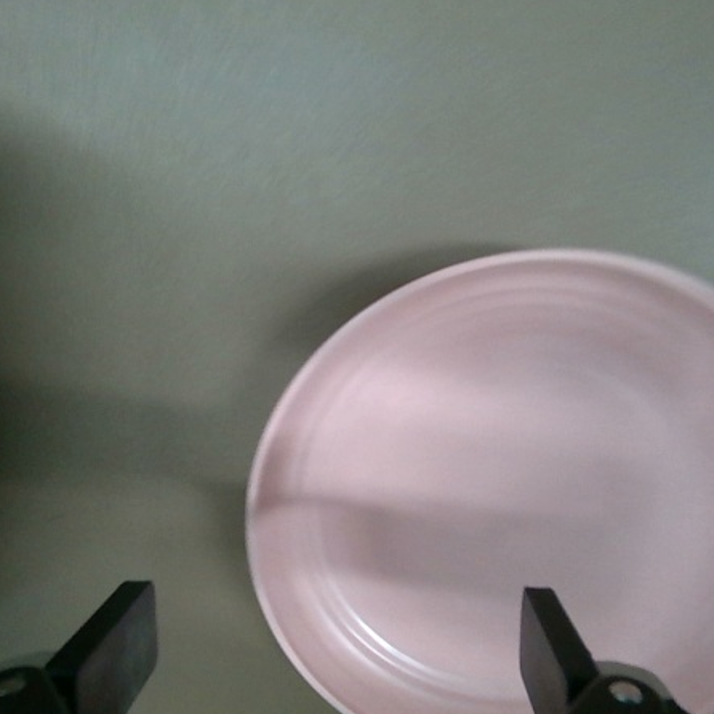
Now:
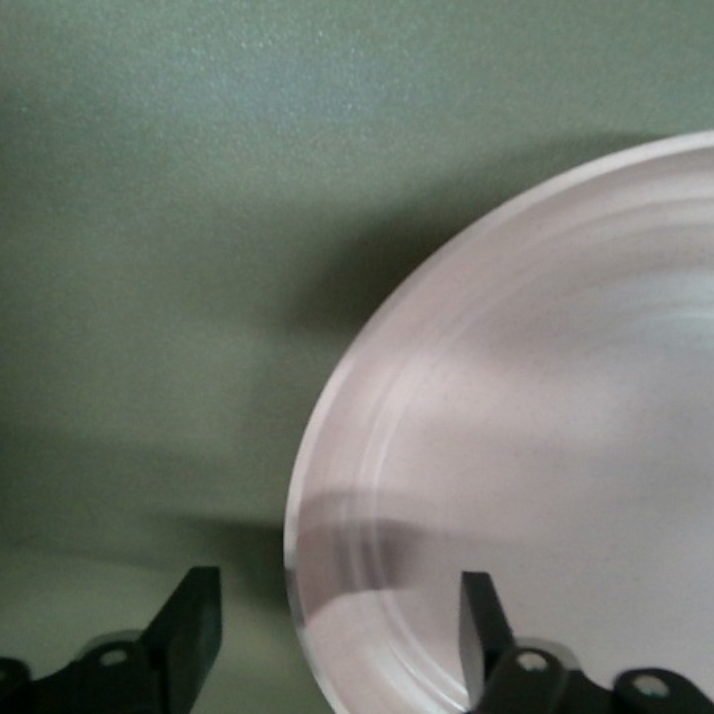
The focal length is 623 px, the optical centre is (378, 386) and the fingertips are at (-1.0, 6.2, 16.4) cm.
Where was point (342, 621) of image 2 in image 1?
[284, 566]
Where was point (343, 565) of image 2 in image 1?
[290, 521]
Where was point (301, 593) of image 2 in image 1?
[256, 547]
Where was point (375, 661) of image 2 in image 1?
[306, 600]
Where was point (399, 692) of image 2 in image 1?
[322, 625]
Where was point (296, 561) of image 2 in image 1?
[255, 520]
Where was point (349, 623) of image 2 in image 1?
[289, 567]
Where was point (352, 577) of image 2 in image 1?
[295, 528]
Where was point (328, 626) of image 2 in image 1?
[275, 571]
